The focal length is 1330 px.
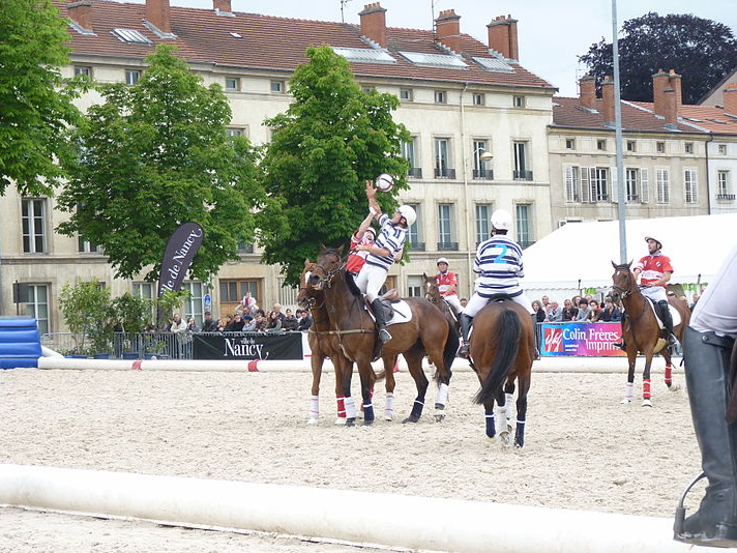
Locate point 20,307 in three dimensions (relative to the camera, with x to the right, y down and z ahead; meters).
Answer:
(-15.08, 1.32, 57.58)

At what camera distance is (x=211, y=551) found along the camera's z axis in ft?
29.2

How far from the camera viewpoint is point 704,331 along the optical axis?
4622mm

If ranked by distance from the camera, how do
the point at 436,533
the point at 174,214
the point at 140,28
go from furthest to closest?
the point at 140,28, the point at 174,214, the point at 436,533

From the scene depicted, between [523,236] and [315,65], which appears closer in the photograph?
[315,65]

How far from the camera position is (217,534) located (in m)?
9.73

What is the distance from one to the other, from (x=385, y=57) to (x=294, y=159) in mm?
19078

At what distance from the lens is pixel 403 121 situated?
70.5 m

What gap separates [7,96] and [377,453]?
22.4 metres

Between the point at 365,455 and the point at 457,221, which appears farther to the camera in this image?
the point at 457,221

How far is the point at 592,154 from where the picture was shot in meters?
78.2

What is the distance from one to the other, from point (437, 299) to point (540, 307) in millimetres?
16495

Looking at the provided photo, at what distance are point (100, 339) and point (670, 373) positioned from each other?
20921 millimetres

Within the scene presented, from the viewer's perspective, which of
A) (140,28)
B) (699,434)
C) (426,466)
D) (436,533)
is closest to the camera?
(699,434)

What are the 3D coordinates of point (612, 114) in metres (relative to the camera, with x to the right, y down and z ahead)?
(14.59, -9.70, 79.85)

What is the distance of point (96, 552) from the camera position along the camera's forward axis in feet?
29.3

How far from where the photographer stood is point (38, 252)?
59.9 metres

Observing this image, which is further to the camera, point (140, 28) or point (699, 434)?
point (140, 28)

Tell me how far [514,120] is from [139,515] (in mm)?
66024

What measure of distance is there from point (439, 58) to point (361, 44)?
4.63 m

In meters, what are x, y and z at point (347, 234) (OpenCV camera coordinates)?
(-0.88, -1.73, 55.09)

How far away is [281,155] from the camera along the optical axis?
55.8 metres

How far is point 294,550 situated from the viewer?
8958 mm
